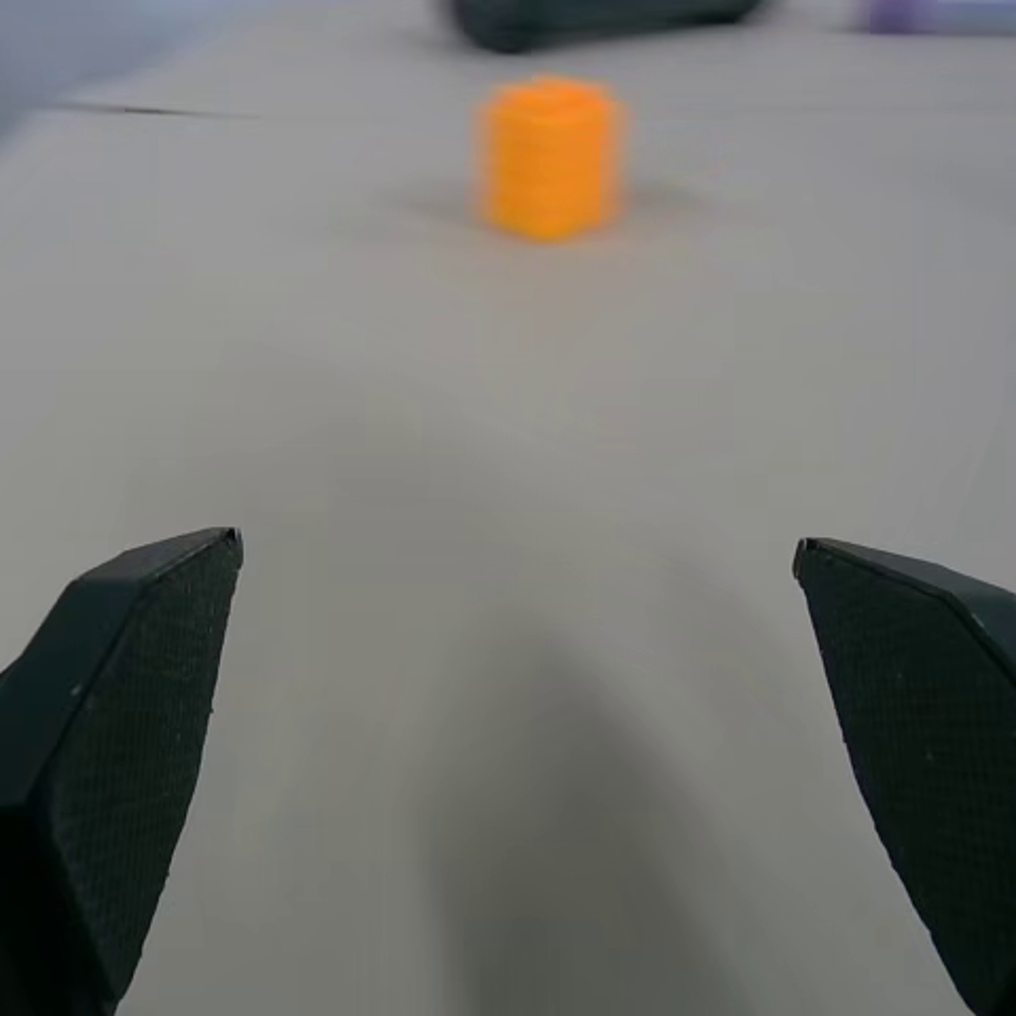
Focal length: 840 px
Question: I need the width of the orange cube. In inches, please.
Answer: Best guess: 1.8 inches.

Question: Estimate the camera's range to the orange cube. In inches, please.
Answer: The camera is 10.3 inches from the orange cube.

